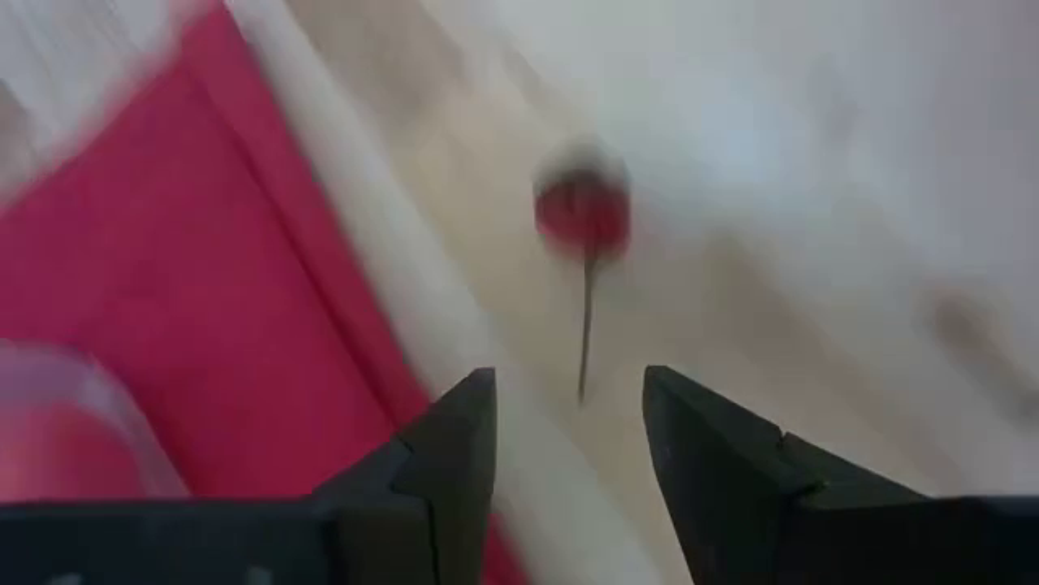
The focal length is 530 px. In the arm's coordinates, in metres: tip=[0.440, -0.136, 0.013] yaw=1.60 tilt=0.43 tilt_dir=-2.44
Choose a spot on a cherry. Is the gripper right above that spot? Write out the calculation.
Cherry: pixel (583, 213)
Going straight down, the gripper lands at: (587, 366)
Gap right in the picture ≈ 0.001 m
Gap up in the picture ≈ 0.037 m
Picture right, in the arm's axes = (cos(yaw), sin(yaw)) = (cos(1.60), sin(1.60)) = (-0.029, 1.000)
Picture up, in the arm's axes = (-sin(yaw), cos(yaw)) = (-1.000, -0.029)
Move = gap right * picture right + gap up * picture up = 0.001 * (-0.029, 1.000) + 0.037 * (-1.000, -0.029) = (-0.037, 0.000) m
Goal = tip + move = (0.440, -0.136) + (-0.037, 0.000) = (0.403, -0.136) m
Distance to move = sqrt((-0.037)^2 + 0.000^2) = 0.037 m
Lined up (within 0.02 m)? 0.037 >= 0.02, so no
